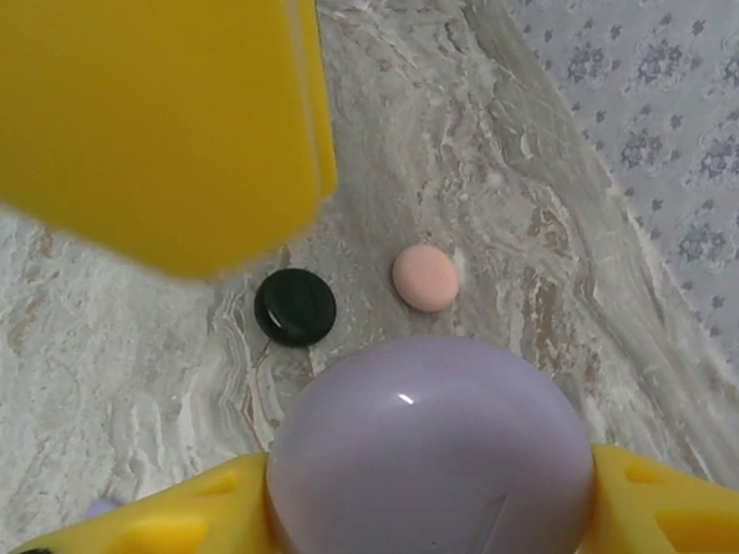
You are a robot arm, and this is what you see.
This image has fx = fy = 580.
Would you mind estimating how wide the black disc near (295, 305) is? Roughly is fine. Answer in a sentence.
The black disc near (295, 305) is approximately 5 centimetres in width.
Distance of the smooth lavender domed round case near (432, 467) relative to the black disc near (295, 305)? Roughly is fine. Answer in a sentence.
The estimated distance from the smooth lavender domed round case near (432, 467) to the black disc near (295, 305) is 27 centimetres.
